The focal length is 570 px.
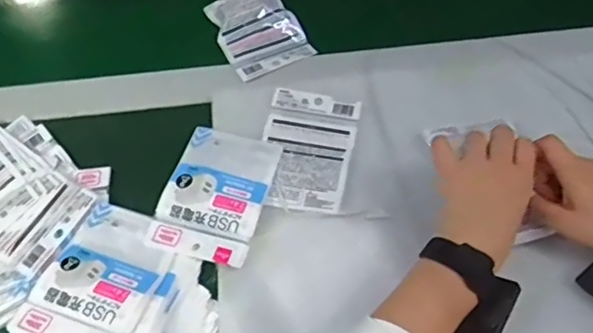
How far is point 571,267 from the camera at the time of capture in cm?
50.9

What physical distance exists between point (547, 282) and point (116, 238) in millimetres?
404

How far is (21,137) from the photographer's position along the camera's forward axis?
617 mm

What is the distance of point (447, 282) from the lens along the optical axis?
452mm

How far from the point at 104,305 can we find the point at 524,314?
37.9cm

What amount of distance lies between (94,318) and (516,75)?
50.7 centimetres

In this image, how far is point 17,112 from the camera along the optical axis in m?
0.646

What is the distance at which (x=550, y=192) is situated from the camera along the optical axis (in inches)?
20.72

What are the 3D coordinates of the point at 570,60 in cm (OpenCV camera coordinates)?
(30.6, -11.8, 62.6)

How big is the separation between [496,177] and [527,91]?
0.230 meters

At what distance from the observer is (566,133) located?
660mm

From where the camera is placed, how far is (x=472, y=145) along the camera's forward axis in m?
0.485

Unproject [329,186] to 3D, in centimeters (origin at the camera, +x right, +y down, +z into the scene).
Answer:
(3.4, 2.0, 57.1)

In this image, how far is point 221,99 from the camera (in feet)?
2.098

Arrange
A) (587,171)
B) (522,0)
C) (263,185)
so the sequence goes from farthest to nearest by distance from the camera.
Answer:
(522,0)
(263,185)
(587,171)

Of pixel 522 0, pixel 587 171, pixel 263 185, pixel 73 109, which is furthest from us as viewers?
pixel 522 0

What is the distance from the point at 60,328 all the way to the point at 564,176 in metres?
0.456

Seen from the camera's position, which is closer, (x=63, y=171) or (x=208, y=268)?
(x=208, y=268)

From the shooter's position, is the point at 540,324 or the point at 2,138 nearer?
the point at 540,324

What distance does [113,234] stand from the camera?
0.553 m

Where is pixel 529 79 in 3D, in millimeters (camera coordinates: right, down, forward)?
(267, -100, 645)

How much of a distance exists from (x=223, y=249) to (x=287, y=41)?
274 millimetres

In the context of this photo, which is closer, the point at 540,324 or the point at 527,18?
the point at 540,324
